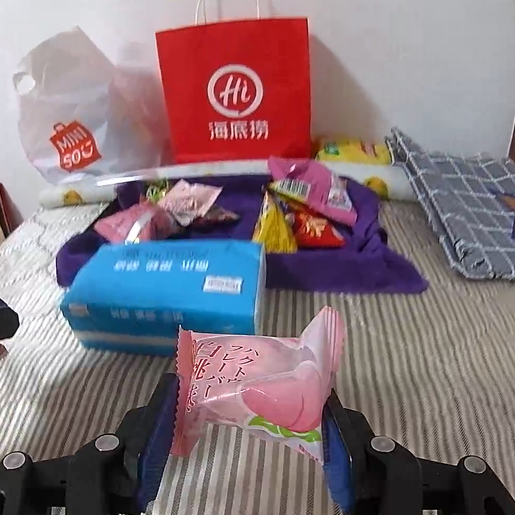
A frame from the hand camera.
The blue tissue pack — how wide is it in reality, in inches? Answer in JSON.
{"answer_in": 3.7}
Which of the white plastic bag at (80, 129) or the purple towel at (365, 266) is the shorter distance from the camera? Answer in JSON.
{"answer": "purple towel"}
Find the distance between the red paper bag at (237, 79) and the camera. Measure in inches. Answer in JSON.
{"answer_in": 15.5}
How far are the red paper bag at (237, 79) and the blue tissue pack at (129, 299) from each other, in inches? Answer in JSON.
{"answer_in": 14.7}
